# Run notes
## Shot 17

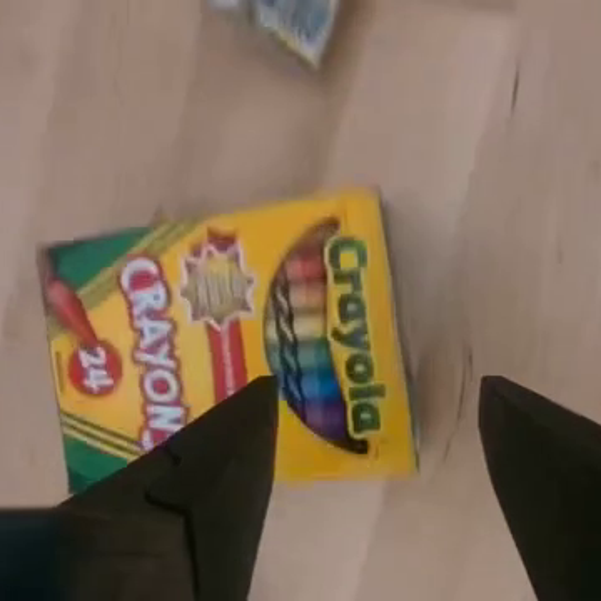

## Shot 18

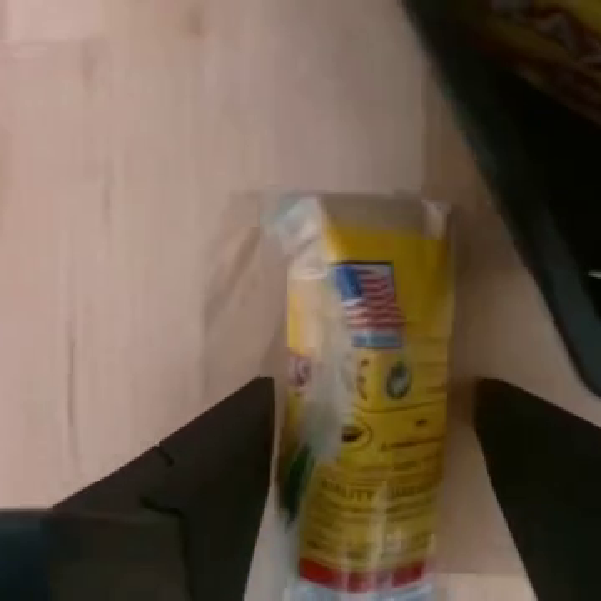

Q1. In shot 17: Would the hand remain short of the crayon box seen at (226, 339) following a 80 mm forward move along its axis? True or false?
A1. false

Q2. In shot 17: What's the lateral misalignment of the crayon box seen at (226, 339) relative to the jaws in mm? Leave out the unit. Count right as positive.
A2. -39

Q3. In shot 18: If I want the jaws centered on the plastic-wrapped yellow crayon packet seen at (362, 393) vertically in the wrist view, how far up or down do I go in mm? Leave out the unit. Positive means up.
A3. +12

